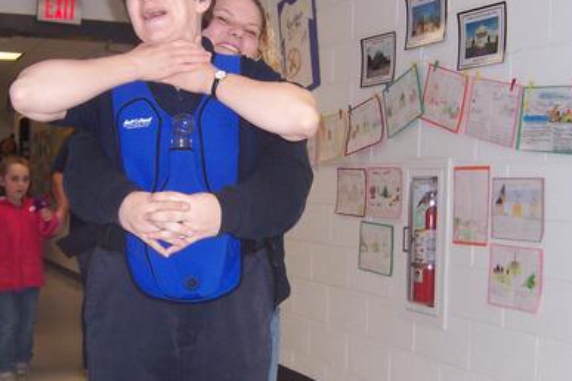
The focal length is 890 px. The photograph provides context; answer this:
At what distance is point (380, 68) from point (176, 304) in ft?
9.67

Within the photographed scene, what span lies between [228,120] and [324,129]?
334 centimetres

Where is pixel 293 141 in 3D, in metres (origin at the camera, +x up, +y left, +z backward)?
(0.07, -0.01, -1.34)

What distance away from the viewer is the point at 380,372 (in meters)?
3.99

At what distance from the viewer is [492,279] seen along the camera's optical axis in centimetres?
329

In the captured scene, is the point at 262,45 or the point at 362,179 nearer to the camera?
the point at 262,45

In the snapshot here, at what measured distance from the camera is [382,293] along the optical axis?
13.2 ft

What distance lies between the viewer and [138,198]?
48.8 inches

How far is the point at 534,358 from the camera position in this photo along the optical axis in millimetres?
3071

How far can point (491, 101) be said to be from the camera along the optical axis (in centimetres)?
330

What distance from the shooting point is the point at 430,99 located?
367 cm

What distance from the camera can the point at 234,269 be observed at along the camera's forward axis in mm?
1309

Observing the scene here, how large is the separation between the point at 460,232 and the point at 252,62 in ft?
7.41

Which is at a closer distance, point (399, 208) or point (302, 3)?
point (399, 208)

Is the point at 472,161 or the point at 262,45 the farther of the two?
the point at 472,161

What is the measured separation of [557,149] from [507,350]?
0.76 m

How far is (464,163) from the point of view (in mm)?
3459

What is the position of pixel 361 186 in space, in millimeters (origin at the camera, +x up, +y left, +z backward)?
(17, -359, -4225)

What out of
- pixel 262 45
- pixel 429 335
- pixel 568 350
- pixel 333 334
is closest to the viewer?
pixel 262 45

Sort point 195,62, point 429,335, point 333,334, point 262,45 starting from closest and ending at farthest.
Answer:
point 195,62, point 262,45, point 429,335, point 333,334

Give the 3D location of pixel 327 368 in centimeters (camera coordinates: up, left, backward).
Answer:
(-91, -21, -448)

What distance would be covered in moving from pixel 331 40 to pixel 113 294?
11.2 ft

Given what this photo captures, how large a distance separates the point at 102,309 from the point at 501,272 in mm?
2218
